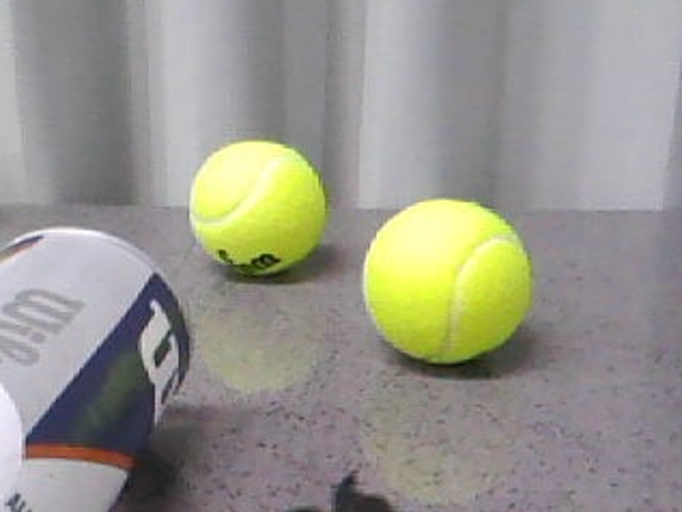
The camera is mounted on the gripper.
The depth of pixel [78, 186] exceeds that of pixel [97, 343] by three hundred ninety-four millimetres.
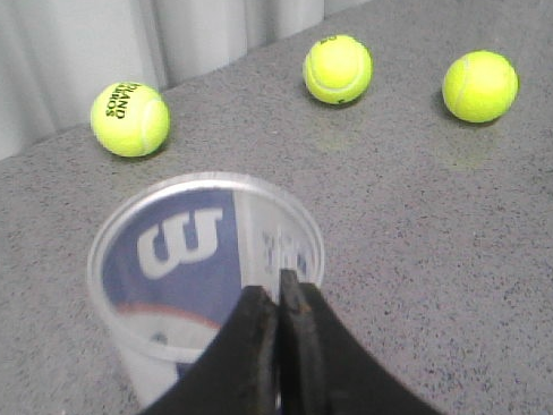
The depth of pixel [529, 22] exceeds that of pixel [189, 390] by six hundred eighteen millimetres.
